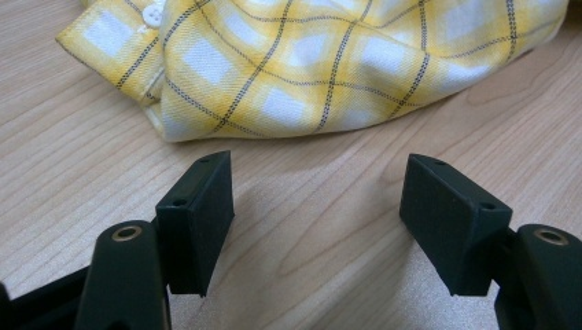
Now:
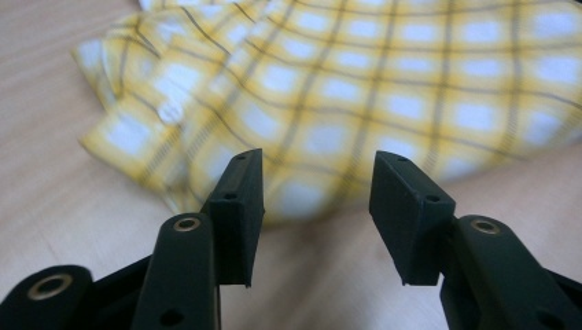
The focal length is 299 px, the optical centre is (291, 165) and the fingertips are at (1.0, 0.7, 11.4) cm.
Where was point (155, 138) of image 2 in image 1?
[138, 39]
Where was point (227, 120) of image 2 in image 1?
[208, 14]
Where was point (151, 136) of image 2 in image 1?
[134, 37]
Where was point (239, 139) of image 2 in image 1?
[223, 39]
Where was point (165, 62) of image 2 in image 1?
out of view
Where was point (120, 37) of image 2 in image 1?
out of view
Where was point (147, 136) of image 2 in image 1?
[129, 37]
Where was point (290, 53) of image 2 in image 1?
out of view
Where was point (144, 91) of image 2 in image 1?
out of view
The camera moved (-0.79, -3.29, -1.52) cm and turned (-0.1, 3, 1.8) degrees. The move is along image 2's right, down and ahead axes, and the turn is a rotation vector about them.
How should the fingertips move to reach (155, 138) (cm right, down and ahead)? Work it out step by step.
Same point in image 1: (138, 39)
Lens distortion: small
Without the rotation = (138, 39) rotated by (0.1, -3, -1.8) degrees = (113, 40)
Shift in y = 40 - 138 = -98 px
Pixels from centre = 40 - 165 = -125 px
Depth = (focal length * move down - pixels from centre * move ahead) / shift = (299 * (-3.29) - (-125) * (-1.52)) / (-98) = (-983.71 - 190) / (-98) = -1173.71 / (-98) = 12.0 cm
Right of the camera = (x - centre x) * depth / focal length = (155 - 291) * 12.0 / 299 = -5.5 cm
Down from the camera = (y - centre y) * depth / focal length = (138 - 165) * 12.0 / 299 = -1.1 cm
From the fingertips = (right, down, depth) - fingertips = (-5.5, -1.1, 12.0) - (1.0, 0.7, 11.4) = (-6.5, -1.8, 0.6) cm
Between the fingers? no
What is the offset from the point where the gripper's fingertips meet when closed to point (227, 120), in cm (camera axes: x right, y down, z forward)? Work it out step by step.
Same point in image 1: (208, 14)
Lens distortion: small
Without the rotation = (208, 14) rotated by (0.1, -3, -1.8) degrees = (186, 14)
Shift in y = 14 - 120 = -106 px
Pixels from centre = 14 - 165 = -151 px
Depth = (focal length * move down - pixels from centre * move ahead) / shift = (299 * (-3.29) - (-151) * (-1.52)) / (-106) = (-983.71 - 229.52) / (-106) = -1213.23 / (-106) = 11.4 cm
Right of the camera = (x - centre x) * depth / focal length = (227 - 291) * 11.4 / 299 = -2.4 cm
Down from the camera = (y - centre y) * depth / focal length = (120 - 165) * 11.4 / 299 = -1.7 cm
From the fingertips = (right, down, depth) - fingertips = (-2.4, -1.7, 11.4) - (1.0, 0.7, 11.4) = (-3.4, -2.4, 0.0) cm
Between the fingers? no
